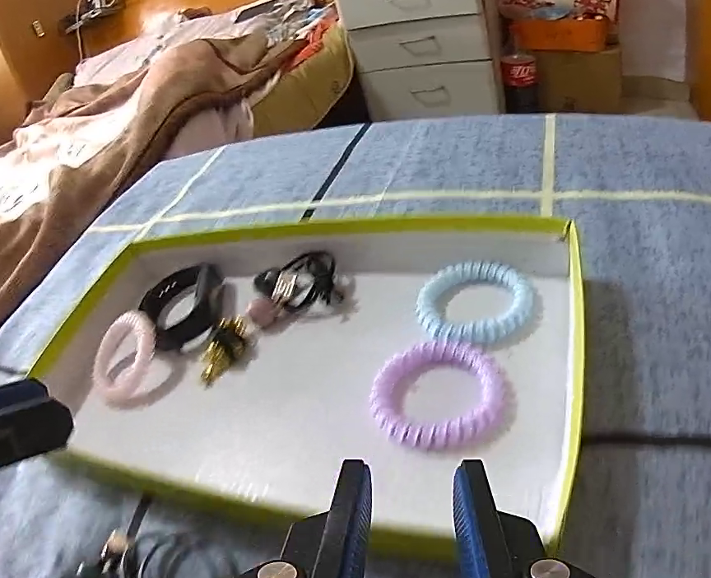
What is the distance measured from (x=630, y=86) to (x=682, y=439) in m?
1.734

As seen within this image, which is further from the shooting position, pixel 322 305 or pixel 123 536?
pixel 322 305

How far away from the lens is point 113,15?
1886 millimetres

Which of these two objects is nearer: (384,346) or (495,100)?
(384,346)

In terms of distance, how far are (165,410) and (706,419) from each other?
0.799ft

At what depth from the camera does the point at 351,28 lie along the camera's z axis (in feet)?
4.152

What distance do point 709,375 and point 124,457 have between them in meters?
0.269

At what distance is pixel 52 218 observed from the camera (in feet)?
2.199

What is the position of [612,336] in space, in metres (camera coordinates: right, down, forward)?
(0.110, 0.018, 0.197)

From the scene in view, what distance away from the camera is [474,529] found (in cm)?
8.4

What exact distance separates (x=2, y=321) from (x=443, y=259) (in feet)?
1.960

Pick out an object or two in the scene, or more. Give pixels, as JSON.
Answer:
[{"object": "black watch band", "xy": [186, 300]}, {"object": "pink coil band", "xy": [128, 370]}, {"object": "purple coil band", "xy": [439, 395]}, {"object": "blue coil band", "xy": [476, 300]}]

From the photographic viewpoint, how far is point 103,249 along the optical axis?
40.5 cm

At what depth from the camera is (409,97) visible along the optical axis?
1.376 metres

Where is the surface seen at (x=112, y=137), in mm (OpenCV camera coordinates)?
(-550, -350, 1016)

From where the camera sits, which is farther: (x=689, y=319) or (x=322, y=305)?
(x=322, y=305)

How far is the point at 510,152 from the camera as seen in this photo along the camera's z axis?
332mm

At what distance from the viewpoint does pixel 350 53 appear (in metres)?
1.330
